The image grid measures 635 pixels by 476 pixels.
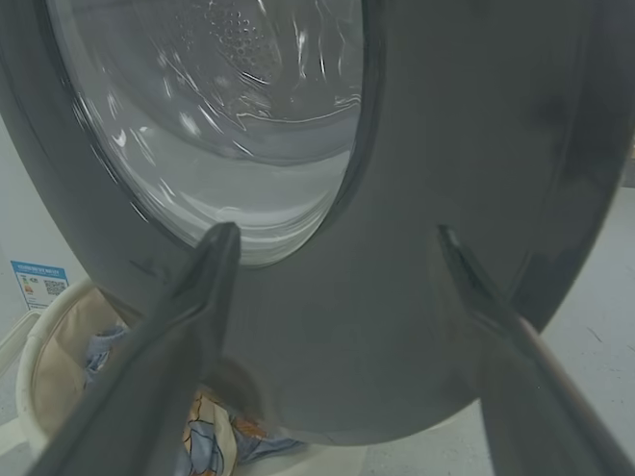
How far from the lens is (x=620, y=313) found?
815mm

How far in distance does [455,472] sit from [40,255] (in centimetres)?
54.5

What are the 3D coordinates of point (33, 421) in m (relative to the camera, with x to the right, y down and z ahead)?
(-0.203, 0.131, 0.363)

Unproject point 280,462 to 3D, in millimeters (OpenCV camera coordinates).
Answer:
(-34, 201, 456)

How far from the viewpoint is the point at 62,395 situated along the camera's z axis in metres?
0.442

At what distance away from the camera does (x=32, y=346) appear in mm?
418

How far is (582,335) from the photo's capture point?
0.768 m

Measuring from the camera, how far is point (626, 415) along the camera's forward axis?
0.656 m

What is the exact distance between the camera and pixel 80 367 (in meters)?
0.475

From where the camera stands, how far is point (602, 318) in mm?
800

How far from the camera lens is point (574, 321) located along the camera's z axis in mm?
791

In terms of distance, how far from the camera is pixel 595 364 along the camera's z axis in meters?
0.723

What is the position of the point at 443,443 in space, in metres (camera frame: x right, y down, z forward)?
(0.153, 0.251, 0.605)
